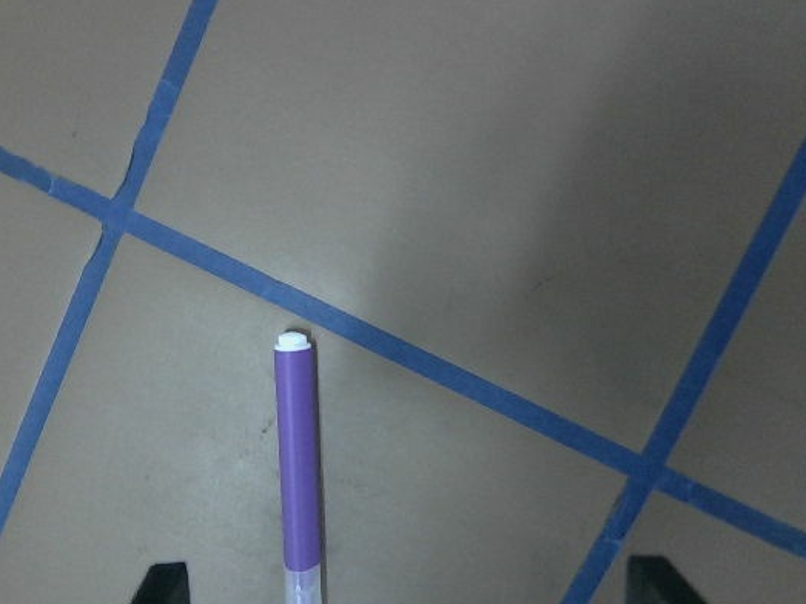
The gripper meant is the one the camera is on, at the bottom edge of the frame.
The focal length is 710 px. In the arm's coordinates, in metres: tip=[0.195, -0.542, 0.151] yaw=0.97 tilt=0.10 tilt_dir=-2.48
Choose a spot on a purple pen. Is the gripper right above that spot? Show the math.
Purple pen: pixel (293, 350)
Where the gripper would land: (413, 428)
Offset right in the picture ≈ -0.047 m
Offset up in the picture ≈ 0.035 m
Picture right, in the arm's axes = (cos(yaw), sin(yaw)) = (cos(0.97), sin(0.97)) = (0.565, 0.825)
Picture up, in the arm's axes = (-sin(yaw), cos(yaw)) = (-0.825, 0.565)
Move = offset right · picture right + offset up · picture up = -0.047 · (0.565, 0.825) + 0.035 · (-0.825, 0.565) = (-0.055, -0.019) m
Target = tip + move = (0.195, -0.542) + (-0.055, -0.019) = (0.140, -0.561) m
Distance to move = √((-0.055)² + (-0.019)²) = 0.058 m
Lined up (within 0.02 m)? 0.058 ≥ 0.02, so no
